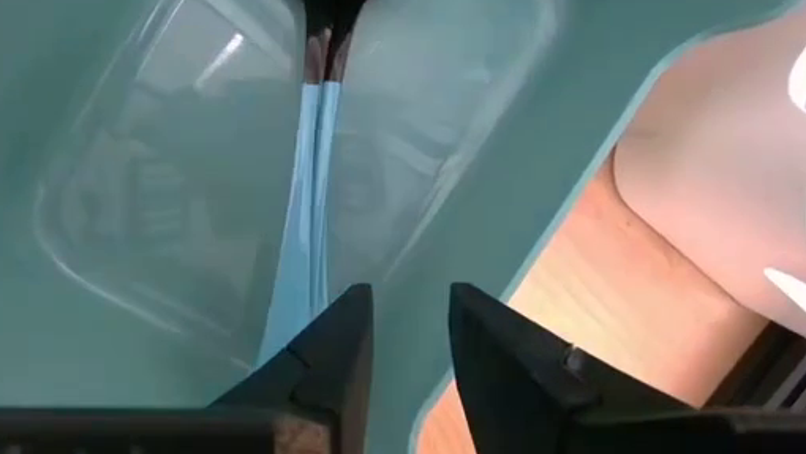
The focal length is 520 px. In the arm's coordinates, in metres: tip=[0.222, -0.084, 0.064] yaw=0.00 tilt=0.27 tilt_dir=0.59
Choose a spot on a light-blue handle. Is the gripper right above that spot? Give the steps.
Light-blue handle: at (307, 198)
Where the gripper would land: (343, 225)
Error right in the image ~ -0.013 m
Error up in the image ~ 0.011 m
Image right, in the arm's axes = (cos(yaw), sin(yaw)) = (cos(0.00), sin(0.00)) = (1.000, 0.000)
Image up, in the arm's axes = (-sin(yaw), cos(yaw)) = (0.000, 1.000)
Move = error right * image right + error up * image up = -0.013 * (1.000, 0.000) + 0.011 * (0.000, 1.000) = (-0.013, 0.011) m
Target = tip + move = (0.222, -0.084) + (-0.013, 0.011) = (0.209, -0.073) m
Distance to move = sqrt((-0.013)**2 + 0.011**2) = 0.017 m
Lined up (within 0.02 m)? 0.017 < 0.02, so yes
